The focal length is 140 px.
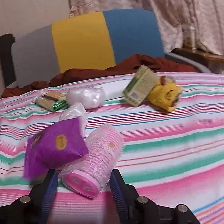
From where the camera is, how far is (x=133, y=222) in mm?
56

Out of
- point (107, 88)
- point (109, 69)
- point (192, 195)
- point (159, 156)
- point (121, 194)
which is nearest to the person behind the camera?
point (121, 194)

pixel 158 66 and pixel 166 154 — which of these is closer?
pixel 166 154

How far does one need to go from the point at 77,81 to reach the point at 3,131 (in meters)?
0.30

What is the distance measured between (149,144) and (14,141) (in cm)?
22.4

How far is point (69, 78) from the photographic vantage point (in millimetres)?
458

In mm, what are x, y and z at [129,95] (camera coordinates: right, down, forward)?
(32, -29, 251)

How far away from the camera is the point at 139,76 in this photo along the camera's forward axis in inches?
9.61

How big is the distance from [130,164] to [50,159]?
0.290ft

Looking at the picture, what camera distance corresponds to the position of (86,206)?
105 mm

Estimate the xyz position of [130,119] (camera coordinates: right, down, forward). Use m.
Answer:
(0.031, 0.012, 0.227)

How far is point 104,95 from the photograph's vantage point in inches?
10.33

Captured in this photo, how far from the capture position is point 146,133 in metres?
0.20

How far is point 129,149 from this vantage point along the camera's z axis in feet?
0.55

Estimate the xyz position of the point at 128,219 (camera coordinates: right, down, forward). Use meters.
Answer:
(0.012, 0.056, 0.059)

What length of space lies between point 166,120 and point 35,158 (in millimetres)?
196

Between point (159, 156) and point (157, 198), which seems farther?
point (159, 156)

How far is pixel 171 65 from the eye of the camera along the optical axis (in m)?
0.63

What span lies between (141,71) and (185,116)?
10.8cm

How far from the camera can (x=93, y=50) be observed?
34.70 inches

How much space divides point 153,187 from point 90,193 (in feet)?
0.20

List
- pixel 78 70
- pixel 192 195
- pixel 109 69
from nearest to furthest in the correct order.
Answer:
pixel 192 195 → pixel 78 70 → pixel 109 69
